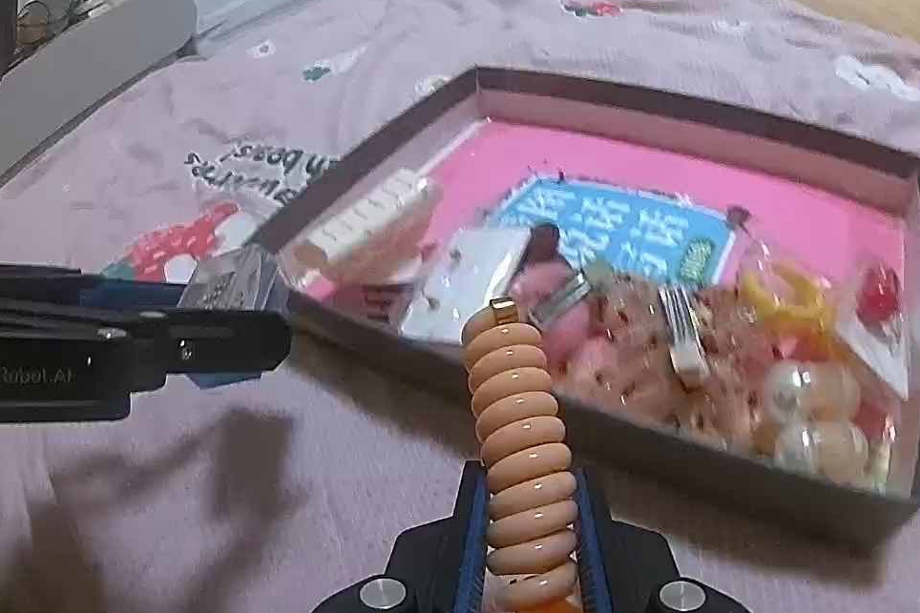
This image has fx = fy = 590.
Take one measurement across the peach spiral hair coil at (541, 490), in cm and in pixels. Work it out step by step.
Real span: about 1.7 cm
Opposite edges: (490, 496), (576, 487)
Span in pixels = sqrt((576 - 490)^2 + (496 - 487)^2) = 86 px
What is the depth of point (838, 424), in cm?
17.5
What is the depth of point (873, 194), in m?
0.296
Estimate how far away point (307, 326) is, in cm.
25.2
